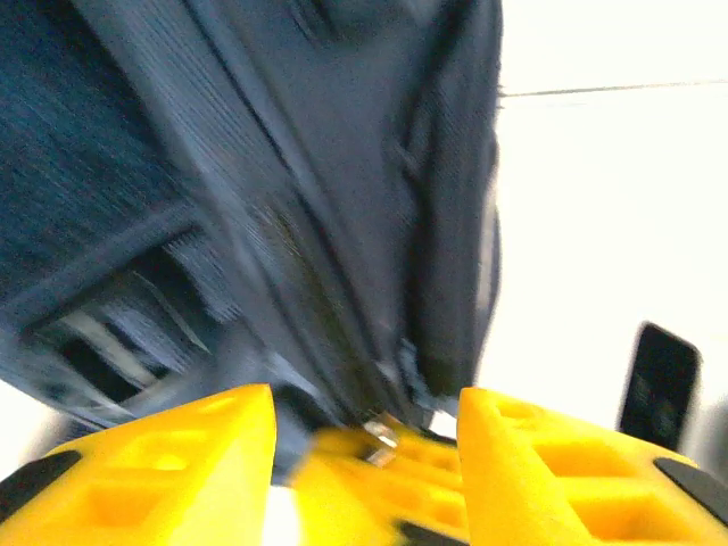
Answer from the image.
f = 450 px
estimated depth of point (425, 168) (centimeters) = 12.0
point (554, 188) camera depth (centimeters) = 68.0
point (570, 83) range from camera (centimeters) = 67.2
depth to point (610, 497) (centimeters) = 5.8
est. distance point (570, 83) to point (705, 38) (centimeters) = 16.9
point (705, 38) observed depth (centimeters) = 53.6
